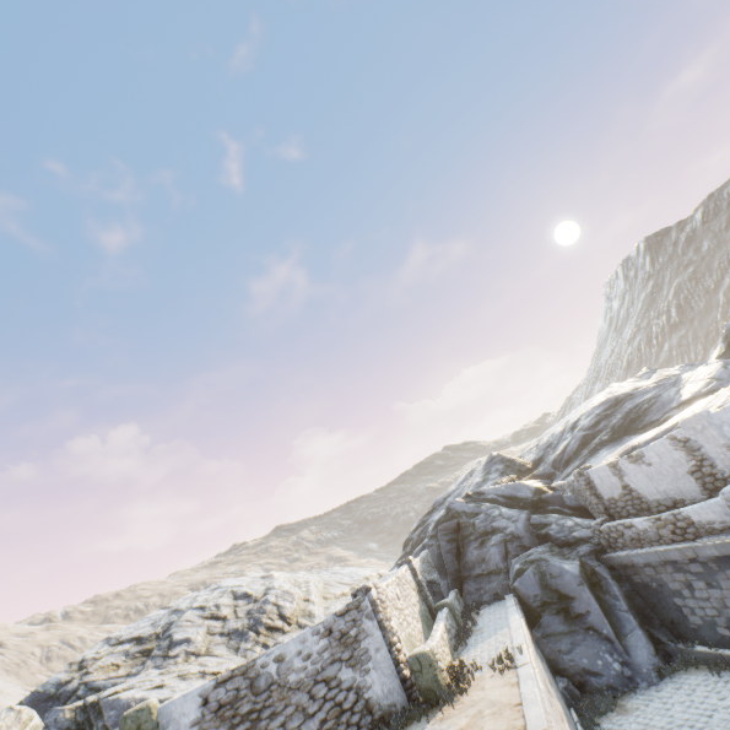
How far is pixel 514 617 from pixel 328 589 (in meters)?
12.5

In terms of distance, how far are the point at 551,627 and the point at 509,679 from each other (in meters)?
6.75

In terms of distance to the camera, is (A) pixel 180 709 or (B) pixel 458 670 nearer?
(A) pixel 180 709

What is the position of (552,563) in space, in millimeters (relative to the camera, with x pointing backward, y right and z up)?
(-15683, 7621, -8102)

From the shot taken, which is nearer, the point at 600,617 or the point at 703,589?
the point at 703,589

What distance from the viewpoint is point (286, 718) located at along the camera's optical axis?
9514 millimetres

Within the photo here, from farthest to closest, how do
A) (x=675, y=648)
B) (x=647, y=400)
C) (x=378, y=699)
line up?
(x=647, y=400), (x=675, y=648), (x=378, y=699)

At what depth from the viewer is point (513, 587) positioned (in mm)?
16250

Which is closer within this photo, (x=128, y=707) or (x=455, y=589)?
(x=128, y=707)

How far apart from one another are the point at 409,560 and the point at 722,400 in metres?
14.7

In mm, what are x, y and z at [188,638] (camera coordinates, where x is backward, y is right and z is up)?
(-15780, -7051, -10999)

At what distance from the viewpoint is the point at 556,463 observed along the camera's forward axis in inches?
1035

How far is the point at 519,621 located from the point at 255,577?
1708 centimetres

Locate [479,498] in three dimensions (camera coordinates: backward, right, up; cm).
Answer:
(-2111, 621, -732)

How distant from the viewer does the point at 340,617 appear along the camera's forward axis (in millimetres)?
10946

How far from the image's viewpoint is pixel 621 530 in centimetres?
1467

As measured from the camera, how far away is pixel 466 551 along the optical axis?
64.3 feet

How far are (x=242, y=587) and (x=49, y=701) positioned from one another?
26.0ft

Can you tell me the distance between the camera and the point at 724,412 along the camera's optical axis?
11.8 metres

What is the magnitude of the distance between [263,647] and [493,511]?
1185cm

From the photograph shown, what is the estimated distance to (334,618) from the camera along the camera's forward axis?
10.9 meters

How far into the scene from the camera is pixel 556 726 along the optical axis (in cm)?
708

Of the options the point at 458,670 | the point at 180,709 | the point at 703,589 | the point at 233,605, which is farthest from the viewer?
the point at 233,605
